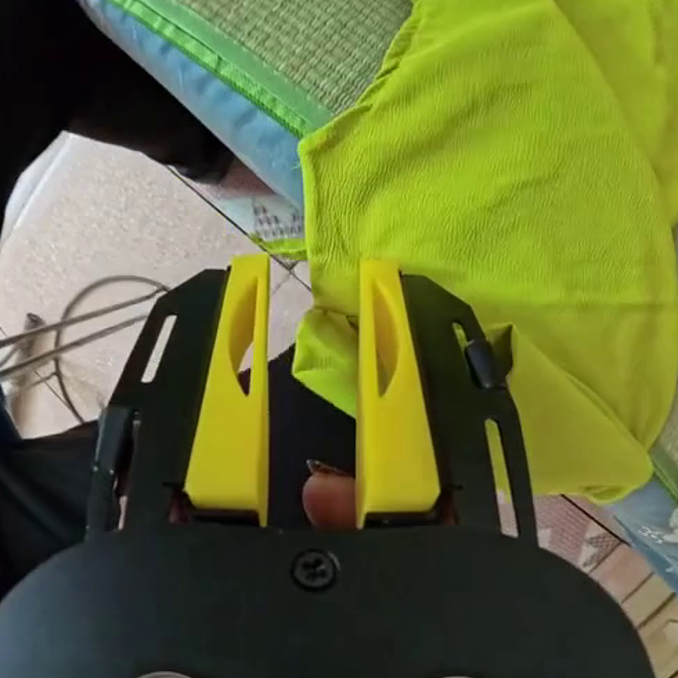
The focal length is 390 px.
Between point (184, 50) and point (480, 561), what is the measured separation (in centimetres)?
29.6

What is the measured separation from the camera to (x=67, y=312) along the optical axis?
2.685ft

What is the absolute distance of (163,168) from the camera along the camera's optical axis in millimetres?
738

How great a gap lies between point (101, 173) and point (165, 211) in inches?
7.93

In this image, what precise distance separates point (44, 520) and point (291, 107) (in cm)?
28.3

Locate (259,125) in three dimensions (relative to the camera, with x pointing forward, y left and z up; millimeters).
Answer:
(223, 51, 137)

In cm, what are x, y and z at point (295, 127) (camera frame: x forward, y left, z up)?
(21.0, 2.6, 12.6)

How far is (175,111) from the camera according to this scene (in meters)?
0.436

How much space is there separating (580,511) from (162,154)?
54.52 inches

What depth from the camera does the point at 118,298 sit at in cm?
81.1

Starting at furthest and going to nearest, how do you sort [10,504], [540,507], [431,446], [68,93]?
[540,507]
[68,93]
[10,504]
[431,446]

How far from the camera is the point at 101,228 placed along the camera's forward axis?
77.1cm

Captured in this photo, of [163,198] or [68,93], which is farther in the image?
[163,198]

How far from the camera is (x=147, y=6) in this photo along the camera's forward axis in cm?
18.4

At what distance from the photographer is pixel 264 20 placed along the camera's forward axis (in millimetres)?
191

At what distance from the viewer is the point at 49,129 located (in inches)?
10.98

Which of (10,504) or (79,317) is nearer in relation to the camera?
(10,504)

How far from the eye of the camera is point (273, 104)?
0.207 meters

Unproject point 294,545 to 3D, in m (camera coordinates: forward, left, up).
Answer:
(0.053, 0.006, -0.030)

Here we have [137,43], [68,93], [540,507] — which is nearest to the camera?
[137,43]

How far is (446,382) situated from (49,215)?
105.0 centimetres

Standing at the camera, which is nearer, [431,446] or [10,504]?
[431,446]

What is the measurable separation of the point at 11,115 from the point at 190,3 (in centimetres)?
18.9
